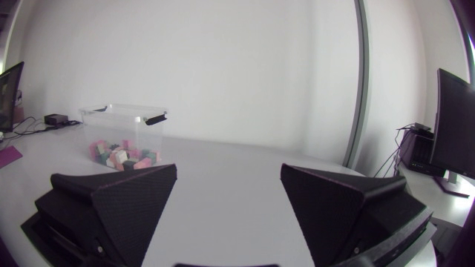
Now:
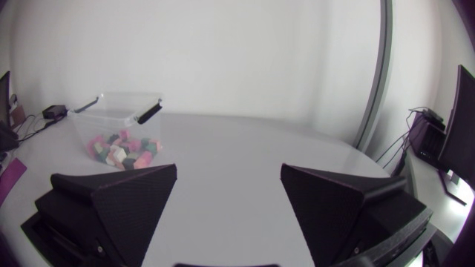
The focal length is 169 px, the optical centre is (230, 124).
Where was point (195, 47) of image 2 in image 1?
[196, 76]
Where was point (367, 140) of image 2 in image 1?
[355, 157]
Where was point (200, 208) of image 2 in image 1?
[195, 206]
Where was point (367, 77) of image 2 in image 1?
[352, 103]
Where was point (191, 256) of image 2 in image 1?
[184, 245]
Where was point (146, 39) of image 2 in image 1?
[153, 66]
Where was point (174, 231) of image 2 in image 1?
[168, 223]
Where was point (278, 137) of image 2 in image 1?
[270, 158]
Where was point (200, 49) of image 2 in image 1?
[201, 79]
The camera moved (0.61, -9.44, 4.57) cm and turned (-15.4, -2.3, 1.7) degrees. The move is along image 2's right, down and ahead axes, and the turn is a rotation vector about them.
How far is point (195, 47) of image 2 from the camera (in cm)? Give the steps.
Match in image 1: (196, 76)
Lens distortion: too large to triangulate
Depth ≈ 63.3 cm
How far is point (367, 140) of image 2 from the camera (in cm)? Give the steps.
Match in image 1: (355, 157)
Lens distortion: too large to triangulate
Depth ≈ 52.0 cm
